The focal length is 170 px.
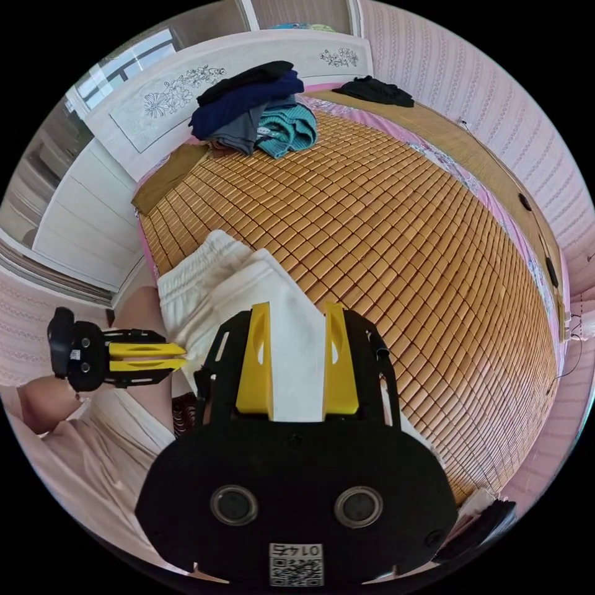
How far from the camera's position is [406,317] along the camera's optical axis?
279 millimetres

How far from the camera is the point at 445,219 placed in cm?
31.2

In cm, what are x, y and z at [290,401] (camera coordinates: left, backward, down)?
(1.2, -22.3, 13.7)

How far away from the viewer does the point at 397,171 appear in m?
0.355

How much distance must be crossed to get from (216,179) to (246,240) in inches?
10.54

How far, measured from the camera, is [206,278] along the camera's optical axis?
0.279 meters

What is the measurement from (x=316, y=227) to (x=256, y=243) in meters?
0.123

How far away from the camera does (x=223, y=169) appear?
0.407 m

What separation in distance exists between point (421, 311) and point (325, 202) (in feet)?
0.971

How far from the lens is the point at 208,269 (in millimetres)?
279

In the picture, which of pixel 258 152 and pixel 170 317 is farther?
pixel 258 152

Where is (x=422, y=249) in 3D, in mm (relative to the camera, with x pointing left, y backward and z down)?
(-260, -304, -114)

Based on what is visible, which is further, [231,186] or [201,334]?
[231,186]

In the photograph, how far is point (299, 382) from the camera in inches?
9.02

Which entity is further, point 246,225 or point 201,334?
point 246,225

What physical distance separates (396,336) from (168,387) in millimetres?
504

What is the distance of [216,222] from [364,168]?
0.398 meters

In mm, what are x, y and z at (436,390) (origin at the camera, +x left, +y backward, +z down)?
(-259, -242, 163)

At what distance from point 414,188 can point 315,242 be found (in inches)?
12.96

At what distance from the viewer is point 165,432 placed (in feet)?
0.856

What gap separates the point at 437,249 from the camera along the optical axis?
301mm
